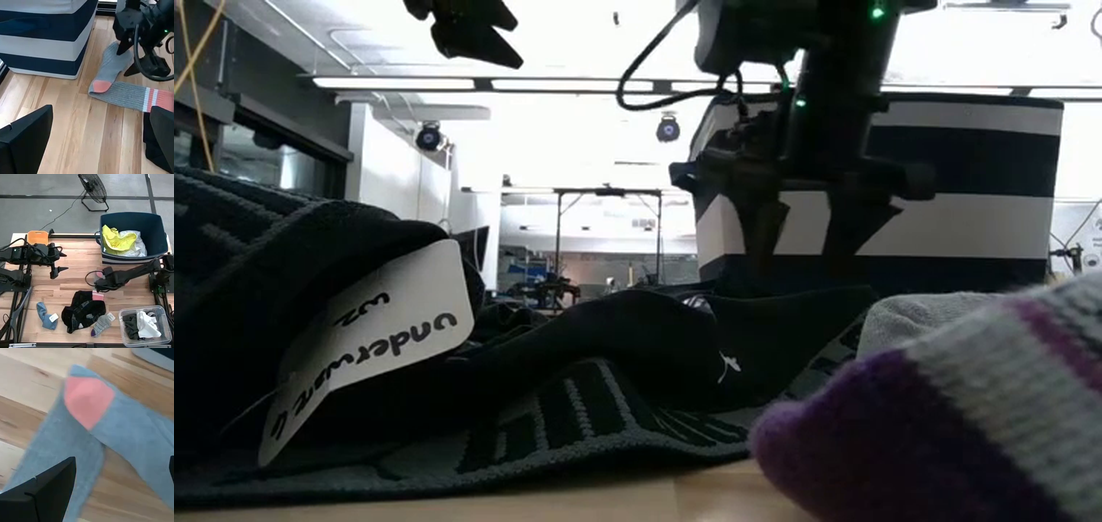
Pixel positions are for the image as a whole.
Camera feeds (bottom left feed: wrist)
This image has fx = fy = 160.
Input: how far is the sock near (156, 449) off the gripper centerline, left or right? A rough figure will do. Don't use digits.
Output: four centimetres to the right
Input: From this vantage point, how far off is the sock near (156, 449)? A rough figure will do. Don't use digits.
Output: seventeen centimetres
